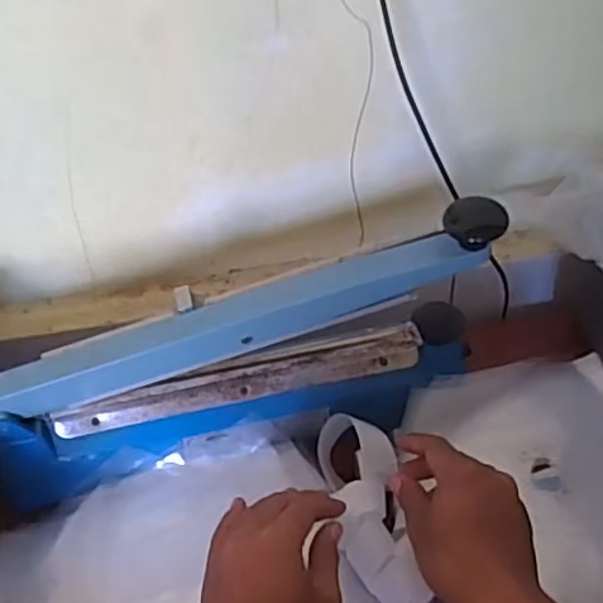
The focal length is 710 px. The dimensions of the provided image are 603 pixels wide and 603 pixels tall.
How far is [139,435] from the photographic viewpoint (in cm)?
57.4

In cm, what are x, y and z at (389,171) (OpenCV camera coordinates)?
(8.2, -12.1, 68.1)

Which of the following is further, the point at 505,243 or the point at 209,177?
the point at 505,243

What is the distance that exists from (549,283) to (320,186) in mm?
271

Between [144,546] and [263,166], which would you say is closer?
[144,546]

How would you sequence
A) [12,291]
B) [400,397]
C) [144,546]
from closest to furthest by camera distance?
[144,546], [400,397], [12,291]

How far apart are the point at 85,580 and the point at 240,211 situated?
347 mm

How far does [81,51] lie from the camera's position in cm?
55.3

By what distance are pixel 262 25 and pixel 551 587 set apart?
480 millimetres

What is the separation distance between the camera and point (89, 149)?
1.991 feet

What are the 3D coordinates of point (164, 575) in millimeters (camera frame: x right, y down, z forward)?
(-105, 210, 532)

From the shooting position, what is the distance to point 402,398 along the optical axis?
23.68 inches

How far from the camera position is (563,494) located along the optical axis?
587 mm

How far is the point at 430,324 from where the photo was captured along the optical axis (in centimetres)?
60.0

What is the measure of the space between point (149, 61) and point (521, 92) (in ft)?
1.098

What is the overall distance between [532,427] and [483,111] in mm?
289

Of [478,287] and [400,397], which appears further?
[478,287]

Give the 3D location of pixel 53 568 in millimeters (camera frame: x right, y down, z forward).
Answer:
(-191, 205, 531)

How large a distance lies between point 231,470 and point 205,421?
0.154 ft

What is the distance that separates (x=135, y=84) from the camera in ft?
1.901

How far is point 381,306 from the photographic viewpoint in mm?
561

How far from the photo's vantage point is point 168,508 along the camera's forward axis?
0.555 metres

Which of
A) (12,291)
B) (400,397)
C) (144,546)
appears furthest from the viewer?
(12,291)
